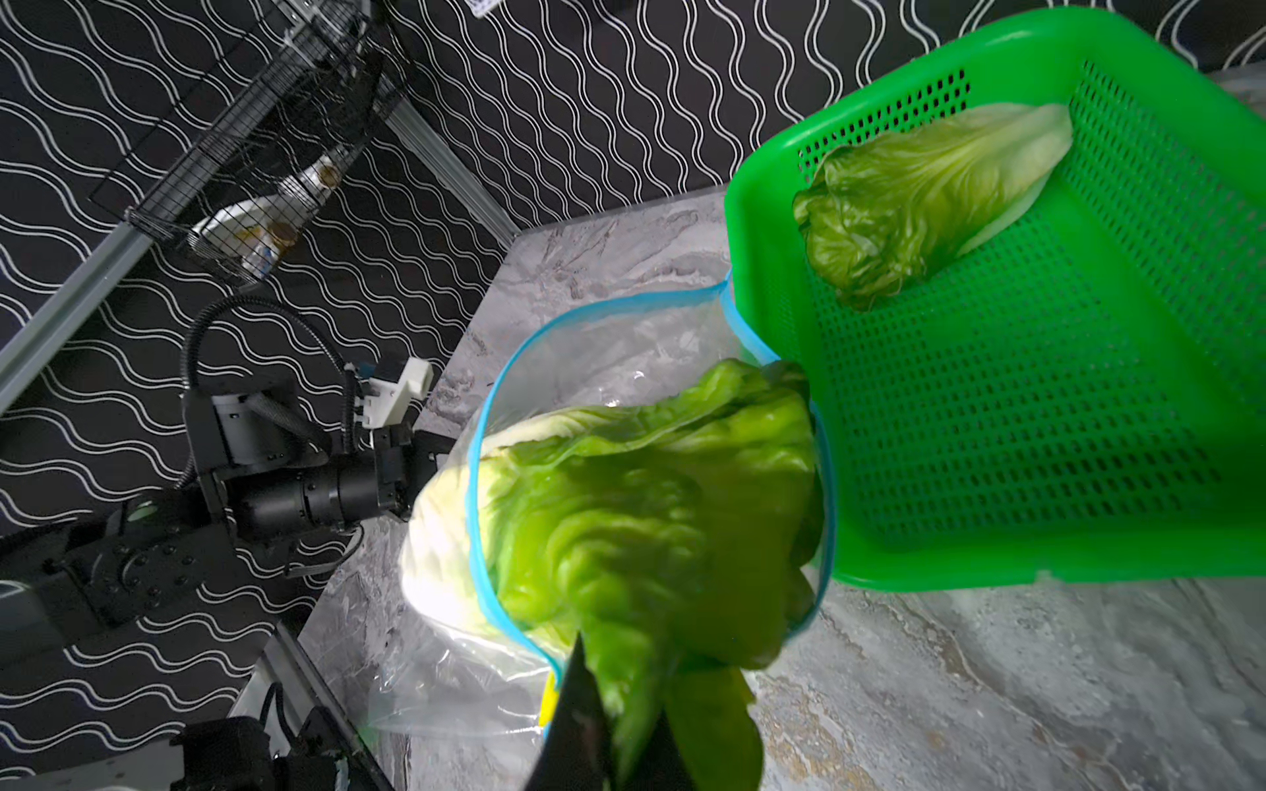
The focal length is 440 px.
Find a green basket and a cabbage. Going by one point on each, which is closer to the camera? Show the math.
Green basket: at (1044, 399), depth ≈ 28.6 cm
Cabbage: at (907, 199), depth ≈ 31.7 cm
Depths: 28.6 < 31.7
Answer: green basket
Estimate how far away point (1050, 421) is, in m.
0.280
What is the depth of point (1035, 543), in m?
0.194
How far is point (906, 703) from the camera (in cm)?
26.1
